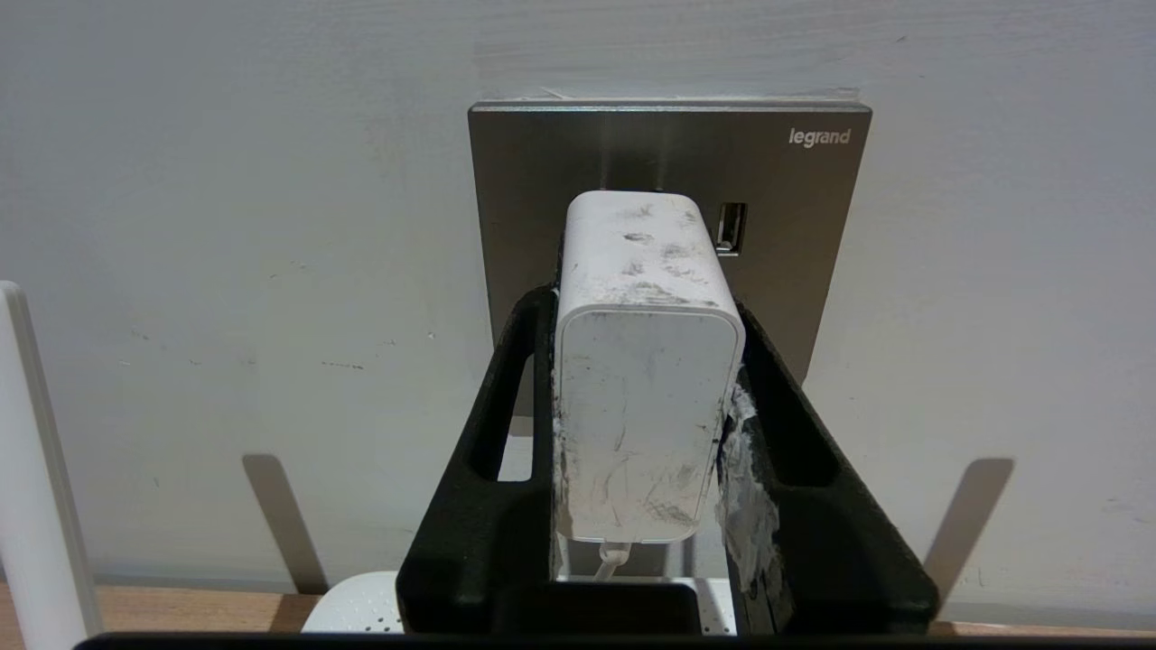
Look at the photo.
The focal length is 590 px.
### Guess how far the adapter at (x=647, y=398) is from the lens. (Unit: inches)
3.9 in

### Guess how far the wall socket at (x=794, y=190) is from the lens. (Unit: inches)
5.0 in

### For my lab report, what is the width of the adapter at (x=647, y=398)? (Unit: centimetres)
2.9 cm

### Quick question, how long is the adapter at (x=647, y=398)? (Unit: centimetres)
7.0 cm

